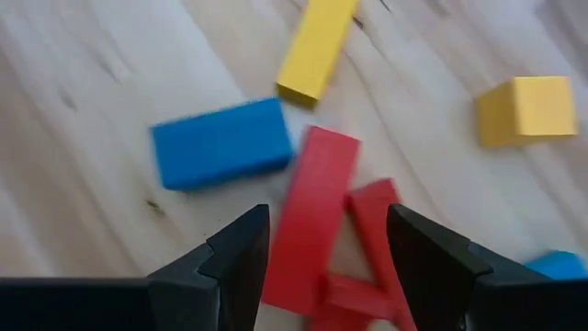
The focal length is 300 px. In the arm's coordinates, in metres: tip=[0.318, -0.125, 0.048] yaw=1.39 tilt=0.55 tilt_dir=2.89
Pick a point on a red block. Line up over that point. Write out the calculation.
Red block: pixel (313, 211)
Going straight down, the gripper lands at: (316, 219)
Offset right in the picture ≈ -0.002 m
Offset up in the picture ≈ 0.004 m
Picture right, in the arm's axes = (cos(yaw), sin(yaw)) = (cos(1.39), sin(1.39)) = (0.180, 0.984)
Picture up, in the arm's axes = (-sin(yaw), cos(yaw)) = (-0.984, 0.180)
Move = offset right * picture right + offset up * picture up = -0.002 * (0.180, 0.984) + 0.004 * (-0.984, 0.180) = (-0.004, -0.001) m
New position = tip + move = (0.318, -0.125) + (-0.004, -0.001) = (0.314, -0.126) m
Length of the move = sqrt((-0.004)^2 + (-0.001)^2) = 0.004 m
Lined up before moving (within 0.02 m)? 0.004 < 0.02, so yes
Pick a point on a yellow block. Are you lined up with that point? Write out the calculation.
Yellow block: pixel (315, 47)
Going straight down, the gripper lands at: (316, 219)
Offset right in the picture ≈ -0.001 m
Offset up in the picture ≈ 0.088 m
Picture right, in the arm's axes = (cos(yaw), sin(yaw)) = (cos(1.39), sin(1.39)) = (0.180, 0.984)
Picture up, in the arm's axes = (-sin(yaw), cos(yaw)) = (-0.984, 0.180)
Move = offset right * picture right + offset up * picture up = -0.001 * (0.180, 0.984) + 0.088 * (-0.984, 0.180) = (-0.087, 0.015) m
New position = tip + move = (0.318, -0.125) + (-0.087, 0.015) = (0.231, -0.110) m
Length of the move = sqrt((-0.087)^2 + 0.015^2) = 0.088 m
Lined up (within 0.02 m)? 0.088 >= 0.02, so no
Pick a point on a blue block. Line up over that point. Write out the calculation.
Blue block: pixel (225, 145)
Going straight down, the gripper lands at: (316, 219)
Offset right in the picture ≈ -0.042 m
Offset up in the picture ≈ 0.032 m
Picture right, in the arm's axes = (cos(yaw), sin(yaw)) = (cos(1.39), sin(1.39)) = (0.180, 0.984)
Picture up, in the arm's axes = (-sin(yaw), cos(yaw)) = (-0.984, 0.180)
Move = offset right * picture right + offset up * picture up = -0.042 * (0.180, 0.984) + 0.032 * (-0.984, 0.180) = (-0.039, -0.036) m
New position = tip + move = (0.318, -0.125) + (-0.039, -0.036) = (0.279, -0.161) m
Length of the move = sqrt((-0.039)^2 + (-0.036)^2) = 0.053 m
Lined up before moving (within 0.02 m)? 0.053 >= 0.02, so no
